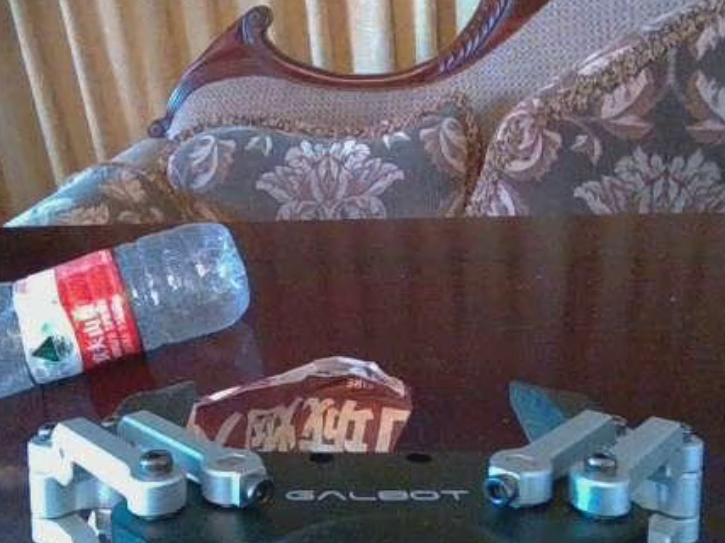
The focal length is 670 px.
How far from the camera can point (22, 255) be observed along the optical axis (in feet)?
1.676

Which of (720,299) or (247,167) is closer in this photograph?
(720,299)

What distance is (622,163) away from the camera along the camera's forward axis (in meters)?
1.285

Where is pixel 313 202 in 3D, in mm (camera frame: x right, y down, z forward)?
(-107, -151, 1434)

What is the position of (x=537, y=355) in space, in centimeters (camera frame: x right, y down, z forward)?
(8.5, 4.1, 33.4)

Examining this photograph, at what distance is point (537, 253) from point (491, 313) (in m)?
0.080

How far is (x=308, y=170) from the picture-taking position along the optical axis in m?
1.439

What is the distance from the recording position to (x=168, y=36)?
2192 millimetres

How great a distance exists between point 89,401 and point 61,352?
3.1 cm

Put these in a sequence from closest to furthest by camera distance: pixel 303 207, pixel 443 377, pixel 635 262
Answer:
pixel 443 377 < pixel 635 262 < pixel 303 207

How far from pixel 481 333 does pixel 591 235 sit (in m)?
0.140

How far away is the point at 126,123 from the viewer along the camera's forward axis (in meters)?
2.364

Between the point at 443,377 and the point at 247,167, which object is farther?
the point at 247,167

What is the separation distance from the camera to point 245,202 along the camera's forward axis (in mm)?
1451

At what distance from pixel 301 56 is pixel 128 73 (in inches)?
25.63

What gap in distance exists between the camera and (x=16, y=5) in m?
2.191

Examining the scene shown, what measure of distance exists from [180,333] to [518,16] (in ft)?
4.562

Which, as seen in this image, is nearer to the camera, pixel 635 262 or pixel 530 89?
pixel 635 262

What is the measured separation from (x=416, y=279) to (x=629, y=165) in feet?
3.307

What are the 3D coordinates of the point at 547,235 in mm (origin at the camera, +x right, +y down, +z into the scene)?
(124, -25, 455)

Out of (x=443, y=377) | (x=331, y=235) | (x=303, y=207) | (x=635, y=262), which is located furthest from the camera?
(x=303, y=207)

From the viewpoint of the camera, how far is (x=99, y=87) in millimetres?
2286

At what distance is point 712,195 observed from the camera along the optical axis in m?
1.264
